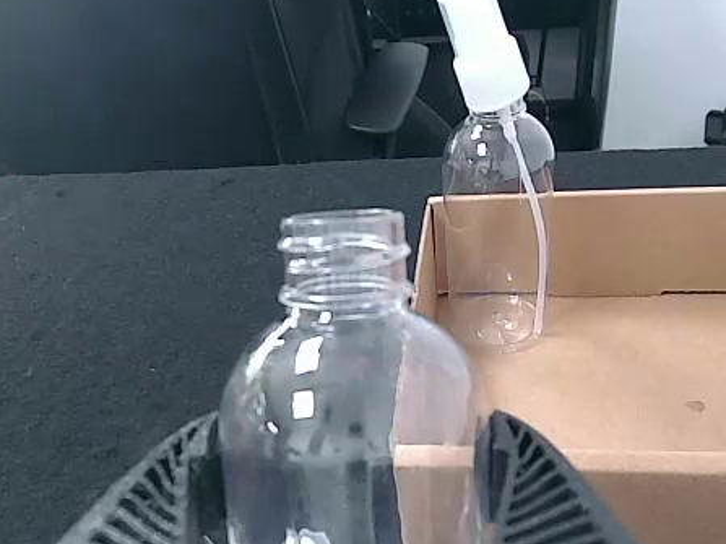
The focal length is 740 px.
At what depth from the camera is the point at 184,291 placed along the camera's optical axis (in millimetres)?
400

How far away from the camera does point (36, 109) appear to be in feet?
2.656

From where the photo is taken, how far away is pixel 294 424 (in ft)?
0.354

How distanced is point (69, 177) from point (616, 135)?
1.477 meters

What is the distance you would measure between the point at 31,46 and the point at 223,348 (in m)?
0.561

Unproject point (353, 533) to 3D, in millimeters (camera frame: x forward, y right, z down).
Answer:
(106, -1, 38)

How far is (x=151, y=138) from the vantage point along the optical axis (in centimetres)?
81.5

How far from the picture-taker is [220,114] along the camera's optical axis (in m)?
0.794

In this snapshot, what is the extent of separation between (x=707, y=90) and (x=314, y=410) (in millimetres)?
1736

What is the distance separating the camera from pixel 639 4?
1603 mm

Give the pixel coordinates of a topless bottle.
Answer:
[341,332]

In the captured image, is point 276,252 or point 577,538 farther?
point 276,252

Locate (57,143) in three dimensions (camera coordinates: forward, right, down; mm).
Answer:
(830, -342, -143)

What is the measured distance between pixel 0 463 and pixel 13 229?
0.228 metres

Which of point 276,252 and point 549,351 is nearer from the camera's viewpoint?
point 549,351

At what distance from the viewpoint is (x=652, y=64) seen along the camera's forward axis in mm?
1651

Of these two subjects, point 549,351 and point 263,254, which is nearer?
point 549,351

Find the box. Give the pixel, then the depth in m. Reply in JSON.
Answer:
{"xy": [621, 364], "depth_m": 0.306}

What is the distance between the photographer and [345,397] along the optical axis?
0.109 meters
